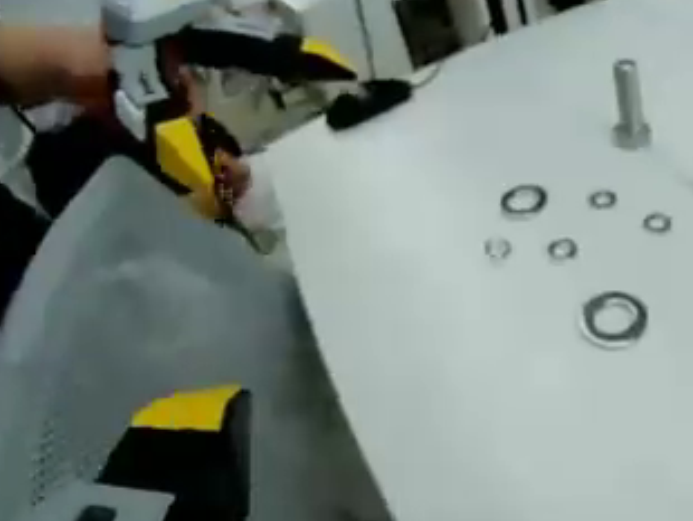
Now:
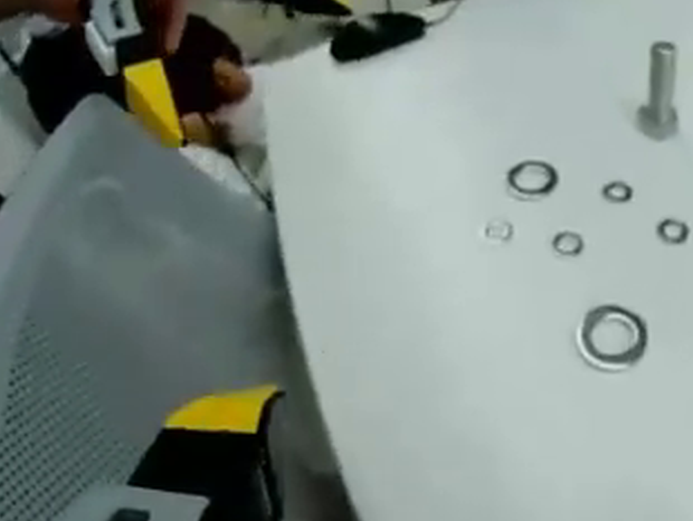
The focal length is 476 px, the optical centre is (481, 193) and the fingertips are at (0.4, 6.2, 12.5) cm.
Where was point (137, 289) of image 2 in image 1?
[170, 349]
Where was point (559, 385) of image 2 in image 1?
[566, 372]
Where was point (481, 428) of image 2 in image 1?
[500, 419]
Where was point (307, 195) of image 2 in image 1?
[319, 251]
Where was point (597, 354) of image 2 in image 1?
[601, 334]
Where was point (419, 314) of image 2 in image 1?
[432, 331]
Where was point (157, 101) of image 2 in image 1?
[188, 152]
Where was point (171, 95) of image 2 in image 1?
[201, 149]
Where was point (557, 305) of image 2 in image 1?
[557, 302]
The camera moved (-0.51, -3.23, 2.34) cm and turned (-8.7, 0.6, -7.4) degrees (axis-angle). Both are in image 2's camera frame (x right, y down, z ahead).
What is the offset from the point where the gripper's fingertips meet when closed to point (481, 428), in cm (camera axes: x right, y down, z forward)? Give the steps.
Match in image 1: (500, 419)
Lens distortion: noticeable, but triangulation still works here
Without the rotation = (500, 419) rotated by (8.7, -0.6, 7.4) degrees = (471, 336)
Disparity in y = 336 - 428 = -92 px
Pixels from centre = 336 - 193 = 143 px
Depth = (focal length * move down - pixels from centre * move ahead) / disparity = (476 * (-3.23) - 143 * 2.34) / (-92) = (-1537.48 - 334.62) / (-92) = -1872.1 / (-92) = 20.3 cm
Right of the camera ~ 0.0 cm
Down from the camera ~ 10.9 cm
From the fingertips = (right, down, depth) - fingertips = (0.0, 10.9, 20.3) - (0.4, 6.2, 12.5) = (-0.4, 4.7, 7.8) cm
Between the fingers? no
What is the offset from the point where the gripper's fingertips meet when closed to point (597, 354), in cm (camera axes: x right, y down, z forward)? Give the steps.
Match in image 1: (601, 334)
Lens distortion: small
Without the rotation = (601, 334) rotated by (8.7, -0.6, 7.4) degrees = (578, 271)
Disparity in y = 271 - 354 = -83 px
Pixels from centre = 271 - 193 = 78 px
Depth = (focal length * move down - pixels from centre * move ahead) / disparity = (476 * (-3.23) - 78 * 2.34) / (-83) = (-1537.48 - 182.52) / (-83) = -1720 / (-83) = 20.7 cm
Right of the camera ~ 5.4 cm
Down from the camera ~ 7.4 cm
From the fingertips = (right, down, depth) - fingertips = (5.4, 7.4, 20.7) - (0.4, 6.2, 12.5) = (5.0, 1.2, 8.2) cm
Between the fingers? no
